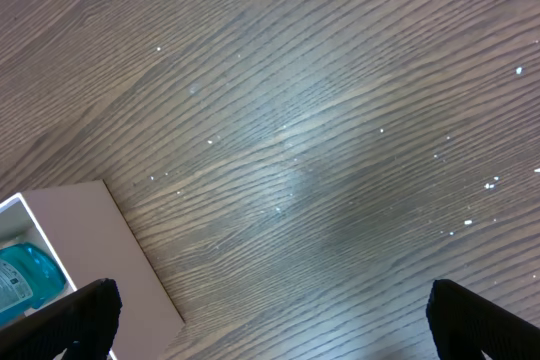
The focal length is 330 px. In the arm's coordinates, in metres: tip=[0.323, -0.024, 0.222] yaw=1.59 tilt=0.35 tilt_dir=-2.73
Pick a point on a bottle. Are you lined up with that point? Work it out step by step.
Bottle: pixel (10, 283)
Where the gripper would land: (303, 190)
Gap right in the picture ~ -0.293 m
Gap up in the picture ~ -0.096 m
Picture right, in the arm's axes = (cos(yaw), sin(yaw)) = (cos(1.59), sin(1.59)) = (-0.019, 1.000)
Picture up, in the arm's axes = (-sin(yaw), cos(yaw)) = (-1.000, -0.019)
Move = gap right * picture right + gap up * picture up = -0.293 * (-0.019, 1.000) + (-0.096) * (-1.000, -0.019) = (0.102, -0.291) m
Goal = tip + move = (0.323, -0.024) + (0.102, -0.291) = (0.425, -0.315) m
Length of the move = sqrt(0.102**2 + (-0.291)**2) = 0.308 m
Lined up (within 0.02 m)? 0.308 >= 0.02, so no
